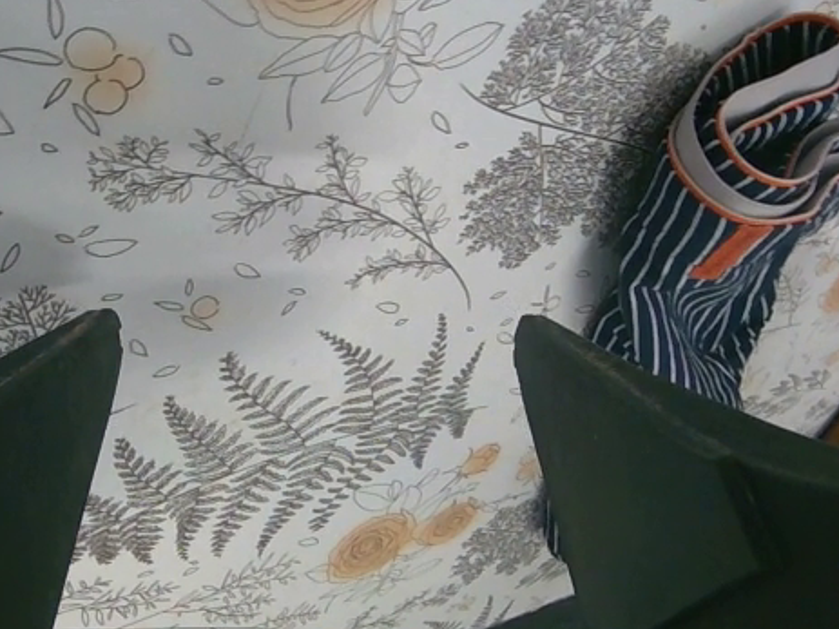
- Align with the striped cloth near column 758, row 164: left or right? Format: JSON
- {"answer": "right"}
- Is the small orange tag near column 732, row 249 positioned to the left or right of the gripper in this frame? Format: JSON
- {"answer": "right"}
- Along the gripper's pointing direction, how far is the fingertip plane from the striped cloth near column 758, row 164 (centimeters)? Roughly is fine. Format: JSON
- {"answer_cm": 7}
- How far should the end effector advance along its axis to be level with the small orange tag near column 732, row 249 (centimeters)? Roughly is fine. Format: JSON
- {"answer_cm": 5}
